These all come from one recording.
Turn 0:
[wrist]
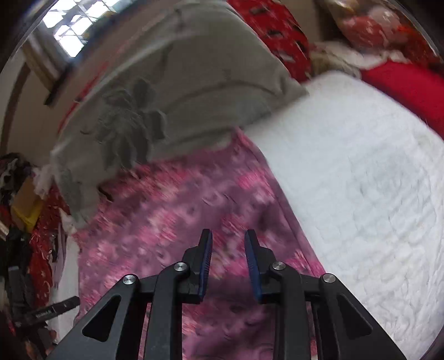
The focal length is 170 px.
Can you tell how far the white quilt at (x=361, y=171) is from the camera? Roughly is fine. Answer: About 5 inches.
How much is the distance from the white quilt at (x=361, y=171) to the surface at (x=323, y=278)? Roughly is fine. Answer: I get 5 inches.
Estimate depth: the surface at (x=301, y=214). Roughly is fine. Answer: Somewhere near 6 inches.
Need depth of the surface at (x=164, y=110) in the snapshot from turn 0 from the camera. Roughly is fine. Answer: Its depth is about 9 inches.
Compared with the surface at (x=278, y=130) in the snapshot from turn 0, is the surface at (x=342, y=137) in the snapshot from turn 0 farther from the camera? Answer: Nope.
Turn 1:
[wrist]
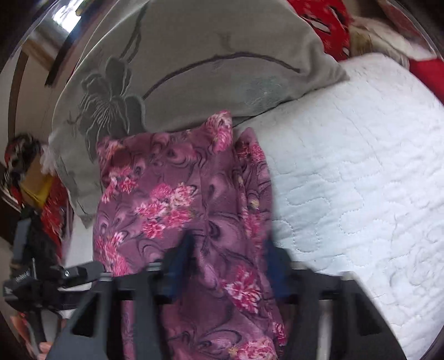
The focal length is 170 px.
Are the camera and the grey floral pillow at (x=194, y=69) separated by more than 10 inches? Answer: Nope.
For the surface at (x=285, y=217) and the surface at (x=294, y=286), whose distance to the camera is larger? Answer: The surface at (x=285, y=217) sits farther back.
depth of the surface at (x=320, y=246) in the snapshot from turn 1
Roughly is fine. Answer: Maybe 4 inches.
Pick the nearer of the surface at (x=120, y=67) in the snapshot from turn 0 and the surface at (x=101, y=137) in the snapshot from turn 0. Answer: That's the surface at (x=120, y=67) in the snapshot from turn 0.
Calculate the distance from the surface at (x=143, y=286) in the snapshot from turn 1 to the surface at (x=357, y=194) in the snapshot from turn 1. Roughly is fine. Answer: Looks like 6 inches.
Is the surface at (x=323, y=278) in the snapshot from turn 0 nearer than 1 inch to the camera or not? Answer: Nope.
